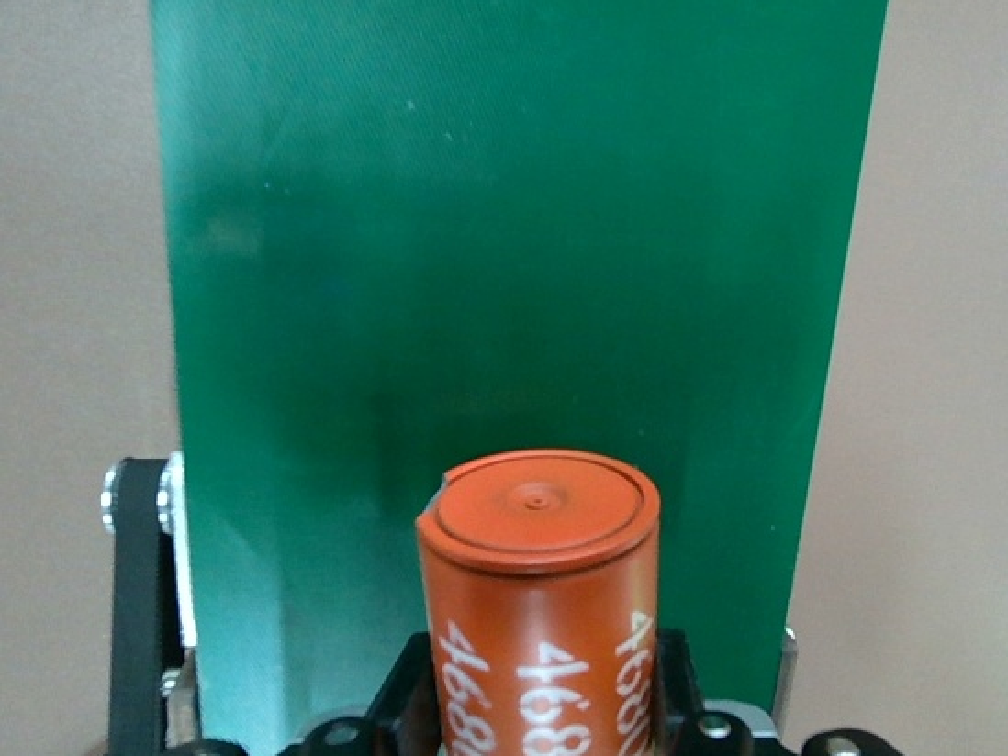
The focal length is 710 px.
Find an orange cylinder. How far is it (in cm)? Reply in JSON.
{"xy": [542, 630], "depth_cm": 11.5}
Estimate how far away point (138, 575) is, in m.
0.180
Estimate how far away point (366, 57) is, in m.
0.138
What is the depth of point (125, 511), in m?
0.179
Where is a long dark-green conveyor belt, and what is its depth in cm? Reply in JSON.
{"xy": [515, 230], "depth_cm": 15.3}
